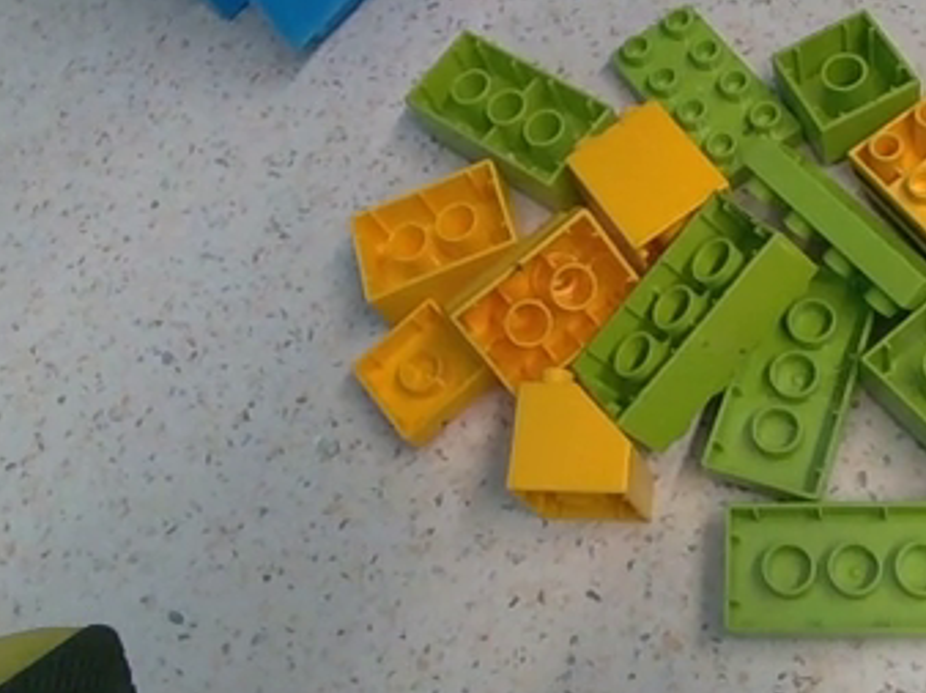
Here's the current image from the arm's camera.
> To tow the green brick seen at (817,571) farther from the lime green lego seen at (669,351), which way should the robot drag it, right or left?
right
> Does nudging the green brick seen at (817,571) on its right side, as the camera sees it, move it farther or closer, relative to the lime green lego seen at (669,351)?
closer
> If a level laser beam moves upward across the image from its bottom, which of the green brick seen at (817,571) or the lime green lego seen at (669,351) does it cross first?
the green brick
